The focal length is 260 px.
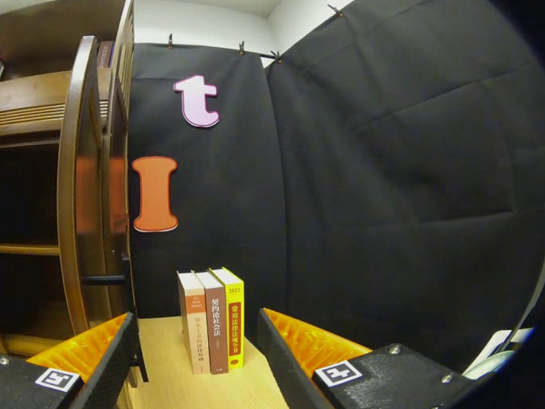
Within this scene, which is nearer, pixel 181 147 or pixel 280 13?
pixel 181 147

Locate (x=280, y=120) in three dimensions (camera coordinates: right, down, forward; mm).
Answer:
(61, -464, 1211)

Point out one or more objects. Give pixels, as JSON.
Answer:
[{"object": "worktop", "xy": [191, 397]}]

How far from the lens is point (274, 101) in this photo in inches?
49.16

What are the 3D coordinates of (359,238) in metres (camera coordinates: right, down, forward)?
(0.315, 0.134, 0.861)

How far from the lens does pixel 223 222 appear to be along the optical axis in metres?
1.03

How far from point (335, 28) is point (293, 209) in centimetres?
94.6

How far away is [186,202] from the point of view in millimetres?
963

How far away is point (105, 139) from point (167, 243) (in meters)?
0.65

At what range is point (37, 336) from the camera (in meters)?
0.34

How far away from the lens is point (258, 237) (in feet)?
3.58

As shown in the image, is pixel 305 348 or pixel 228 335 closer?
pixel 305 348

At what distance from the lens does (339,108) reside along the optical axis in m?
0.92

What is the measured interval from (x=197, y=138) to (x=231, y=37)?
5.021 feet

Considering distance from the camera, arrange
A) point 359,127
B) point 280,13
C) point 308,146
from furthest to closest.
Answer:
point 280,13, point 308,146, point 359,127

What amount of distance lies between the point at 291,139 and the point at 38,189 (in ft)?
3.52

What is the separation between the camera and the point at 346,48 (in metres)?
0.82

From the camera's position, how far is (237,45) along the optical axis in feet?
4.09
